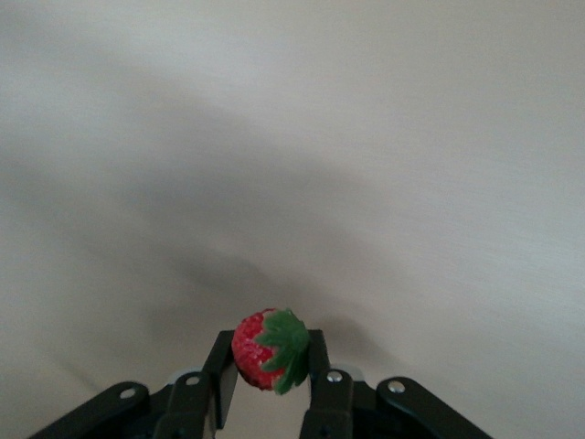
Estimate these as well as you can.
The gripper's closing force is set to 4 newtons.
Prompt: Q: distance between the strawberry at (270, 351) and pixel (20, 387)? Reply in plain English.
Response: Just about 21.9 centimeters.

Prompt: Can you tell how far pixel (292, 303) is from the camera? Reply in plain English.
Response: About 19.8 centimeters from the camera.

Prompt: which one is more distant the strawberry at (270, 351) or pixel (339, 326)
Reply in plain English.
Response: It would be pixel (339, 326).

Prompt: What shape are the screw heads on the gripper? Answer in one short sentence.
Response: The screw heads are round.

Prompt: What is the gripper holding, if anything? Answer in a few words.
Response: A red strawberry with green leaves

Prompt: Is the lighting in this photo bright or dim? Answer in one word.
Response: Dim

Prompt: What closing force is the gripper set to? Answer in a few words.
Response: 4 newtons

